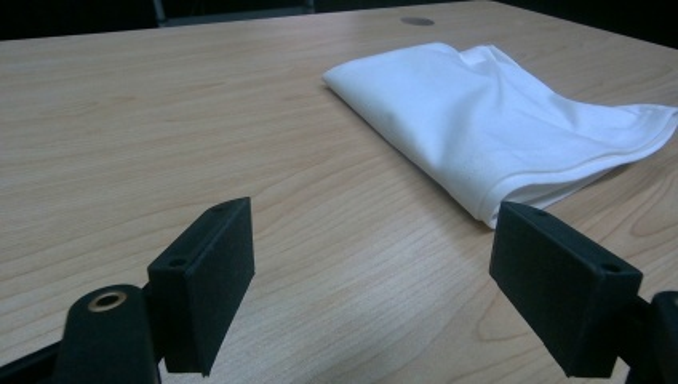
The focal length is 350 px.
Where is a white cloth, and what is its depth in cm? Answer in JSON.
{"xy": [512, 143], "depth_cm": 18.9}
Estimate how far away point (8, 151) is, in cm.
21.3
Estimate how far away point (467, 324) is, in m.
0.14
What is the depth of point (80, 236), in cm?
16.3
